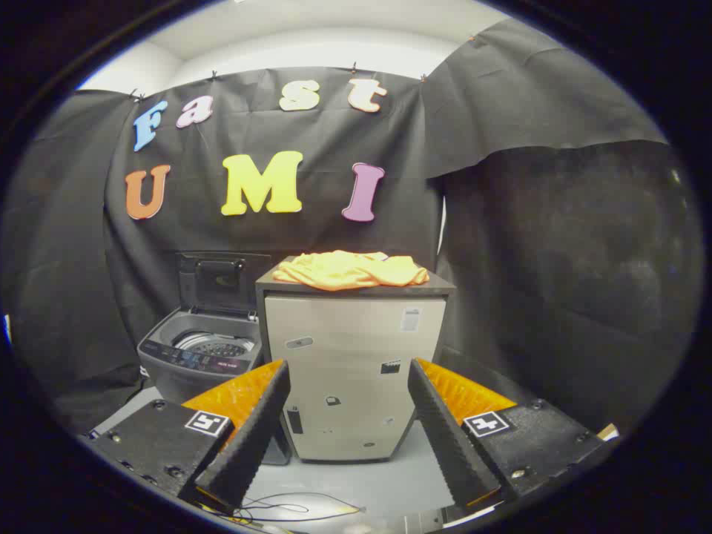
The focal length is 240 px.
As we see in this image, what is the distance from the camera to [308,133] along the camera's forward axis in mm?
879

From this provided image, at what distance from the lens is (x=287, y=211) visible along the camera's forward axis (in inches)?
37.80

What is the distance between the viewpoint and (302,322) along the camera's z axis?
16.53 inches

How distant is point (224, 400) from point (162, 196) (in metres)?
1.219

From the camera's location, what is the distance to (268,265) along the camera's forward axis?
0.684 meters

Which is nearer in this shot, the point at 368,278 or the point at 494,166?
the point at 368,278

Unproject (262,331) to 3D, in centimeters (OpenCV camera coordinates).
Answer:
(-18.0, 14.1, 41.9)

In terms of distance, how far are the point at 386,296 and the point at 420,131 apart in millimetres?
986

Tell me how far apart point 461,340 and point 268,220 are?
3.258ft

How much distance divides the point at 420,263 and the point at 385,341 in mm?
652

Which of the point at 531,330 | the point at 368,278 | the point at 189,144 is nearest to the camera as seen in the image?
the point at 368,278

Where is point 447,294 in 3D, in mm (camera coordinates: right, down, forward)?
(178, 60, 440)

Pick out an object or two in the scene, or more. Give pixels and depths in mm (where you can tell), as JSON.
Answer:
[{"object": "crumpled orange-yellow garment", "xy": [351, 269], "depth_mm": 432}, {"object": "thin cable", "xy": [288, 510]}, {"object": "small grey top-loading washing machine", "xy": [199, 356], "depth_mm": 448}, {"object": "tall beige cabinet", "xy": [351, 371], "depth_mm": 453}]

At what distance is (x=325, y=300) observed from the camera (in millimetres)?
414

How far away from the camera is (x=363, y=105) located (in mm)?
880

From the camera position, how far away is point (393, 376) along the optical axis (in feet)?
1.530

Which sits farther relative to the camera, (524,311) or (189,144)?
(189,144)

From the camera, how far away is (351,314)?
42.5 cm
